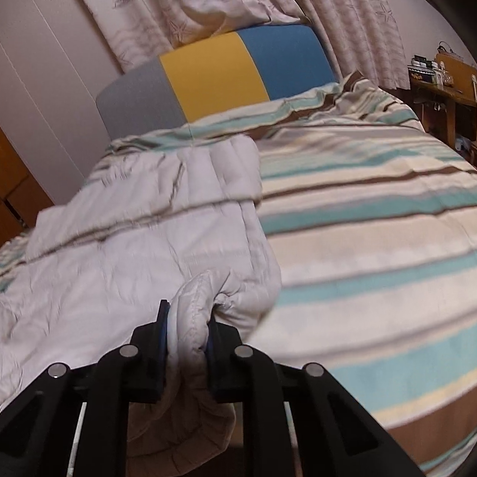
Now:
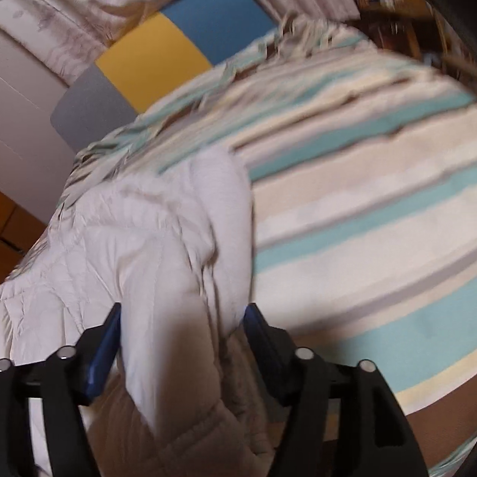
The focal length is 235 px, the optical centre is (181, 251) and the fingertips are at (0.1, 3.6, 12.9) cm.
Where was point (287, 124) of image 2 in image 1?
[360, 181]
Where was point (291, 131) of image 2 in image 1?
[364, 188]
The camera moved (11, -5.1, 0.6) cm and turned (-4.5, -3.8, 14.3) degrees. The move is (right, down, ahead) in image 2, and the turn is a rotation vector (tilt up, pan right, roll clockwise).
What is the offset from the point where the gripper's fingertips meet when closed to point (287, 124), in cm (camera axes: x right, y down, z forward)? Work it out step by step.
In image 1: (360, 181)
Lens distortion: too large to triangulate
Depth by eye ≈ 21.7 cm
Right of the camera ≈ 11.8 cm
Down from the camera ≈ -14.2 cm
From the fingertips = (right, down, depth) - fingertips = (11.8, -14.2, 21.7) - (0.1, 3.6, 12.9) = (11.7, -17.8, 8.8) cm
Between the fingers? no
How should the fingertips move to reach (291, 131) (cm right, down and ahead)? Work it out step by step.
In image 1: (364, 188)
Lens distortion: too large to triangulate
Depth by eye ≈ 21.1 cm
Right of the camera ≈ 11.9 cm
Down from the camera ≈ -13.0 cm
From the fingertips = (right, down, depth) - fingertips = (11.9, -13.0, 21.1) - (0.1, 3.6, 12.9) = (11.8, -16.6, 8.2) cm
Between the fingers? no
